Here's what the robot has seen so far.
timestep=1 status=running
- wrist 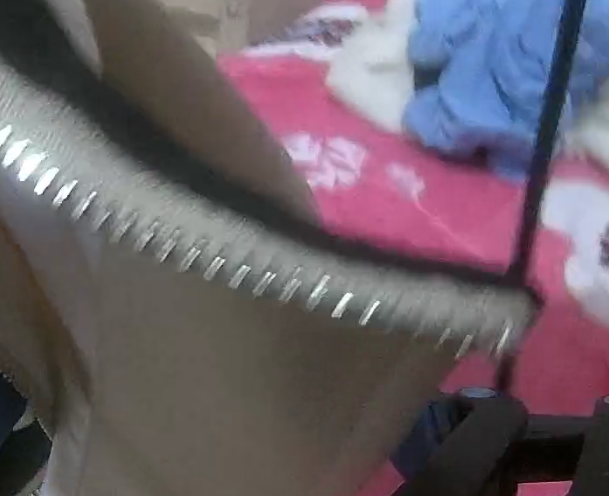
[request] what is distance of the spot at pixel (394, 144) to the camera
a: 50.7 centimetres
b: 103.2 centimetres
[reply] a
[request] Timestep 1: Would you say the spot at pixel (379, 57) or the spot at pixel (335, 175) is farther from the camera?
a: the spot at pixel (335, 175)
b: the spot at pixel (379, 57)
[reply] b
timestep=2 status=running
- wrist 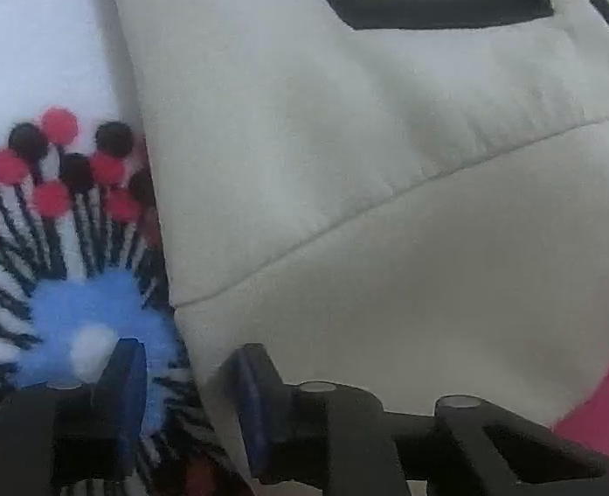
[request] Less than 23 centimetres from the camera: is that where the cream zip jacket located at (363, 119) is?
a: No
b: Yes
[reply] b
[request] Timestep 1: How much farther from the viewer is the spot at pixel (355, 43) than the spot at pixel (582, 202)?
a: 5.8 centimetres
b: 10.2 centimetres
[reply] b
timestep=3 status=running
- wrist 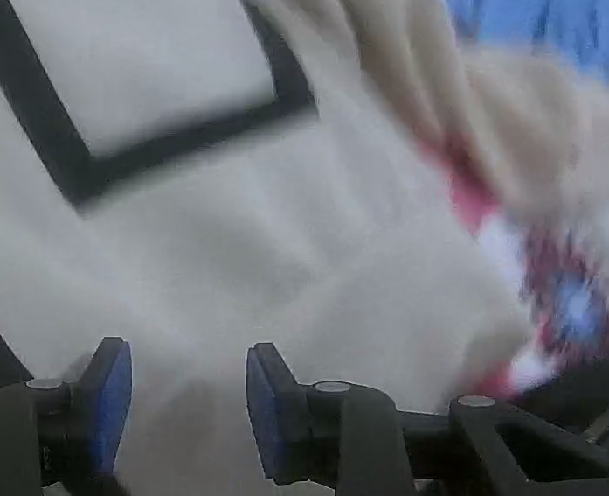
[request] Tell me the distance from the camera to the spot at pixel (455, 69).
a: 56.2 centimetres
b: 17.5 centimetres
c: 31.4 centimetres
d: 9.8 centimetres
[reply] c
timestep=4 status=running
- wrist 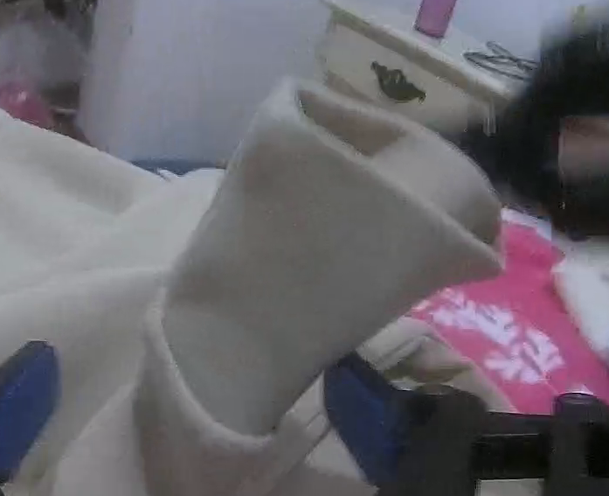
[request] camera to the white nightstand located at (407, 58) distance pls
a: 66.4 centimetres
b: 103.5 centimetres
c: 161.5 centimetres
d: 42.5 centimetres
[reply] b
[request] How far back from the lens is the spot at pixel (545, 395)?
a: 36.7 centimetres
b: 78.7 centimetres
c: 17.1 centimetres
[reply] a
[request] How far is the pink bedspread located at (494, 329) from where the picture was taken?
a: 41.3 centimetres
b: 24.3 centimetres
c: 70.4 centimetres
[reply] a
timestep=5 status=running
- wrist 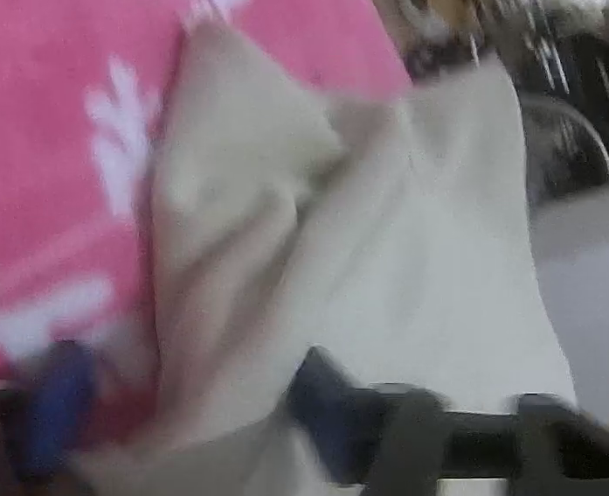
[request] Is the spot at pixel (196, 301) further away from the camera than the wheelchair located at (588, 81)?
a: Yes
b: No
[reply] b
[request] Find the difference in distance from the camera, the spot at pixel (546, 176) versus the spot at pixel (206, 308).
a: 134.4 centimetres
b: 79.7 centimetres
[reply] a
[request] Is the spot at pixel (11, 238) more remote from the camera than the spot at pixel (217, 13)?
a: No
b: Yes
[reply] a
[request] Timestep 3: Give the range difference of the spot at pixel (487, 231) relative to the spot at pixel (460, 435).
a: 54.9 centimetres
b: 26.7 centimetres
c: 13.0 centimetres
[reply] b
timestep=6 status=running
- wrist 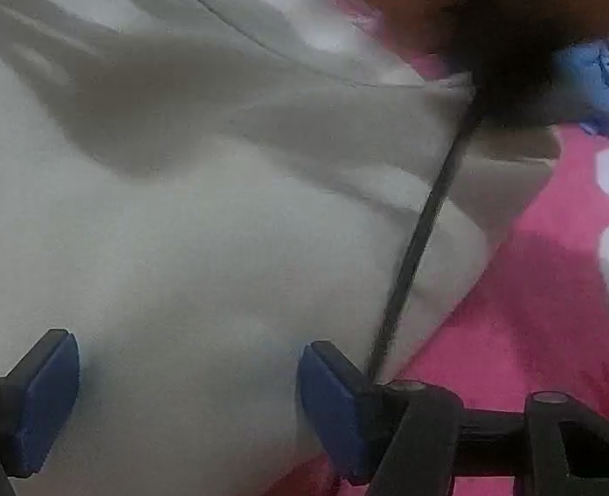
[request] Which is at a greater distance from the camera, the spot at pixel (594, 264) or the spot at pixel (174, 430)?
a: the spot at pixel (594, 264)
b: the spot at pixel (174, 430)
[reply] a
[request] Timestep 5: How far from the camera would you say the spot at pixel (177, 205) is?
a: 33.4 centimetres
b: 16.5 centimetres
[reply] b
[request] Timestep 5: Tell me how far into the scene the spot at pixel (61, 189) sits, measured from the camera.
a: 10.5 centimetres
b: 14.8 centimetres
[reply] b
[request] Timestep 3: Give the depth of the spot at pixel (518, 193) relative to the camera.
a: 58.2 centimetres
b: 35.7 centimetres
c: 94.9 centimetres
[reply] b
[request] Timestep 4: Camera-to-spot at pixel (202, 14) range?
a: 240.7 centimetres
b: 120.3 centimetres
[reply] b
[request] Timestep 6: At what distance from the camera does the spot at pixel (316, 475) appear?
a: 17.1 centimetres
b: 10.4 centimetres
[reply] a
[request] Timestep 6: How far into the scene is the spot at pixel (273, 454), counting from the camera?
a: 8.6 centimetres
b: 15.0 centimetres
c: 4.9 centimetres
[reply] b
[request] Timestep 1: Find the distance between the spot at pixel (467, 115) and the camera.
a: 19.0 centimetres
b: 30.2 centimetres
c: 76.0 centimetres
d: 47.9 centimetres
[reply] d
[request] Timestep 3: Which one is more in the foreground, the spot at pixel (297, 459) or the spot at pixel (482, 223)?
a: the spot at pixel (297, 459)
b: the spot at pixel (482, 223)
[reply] a
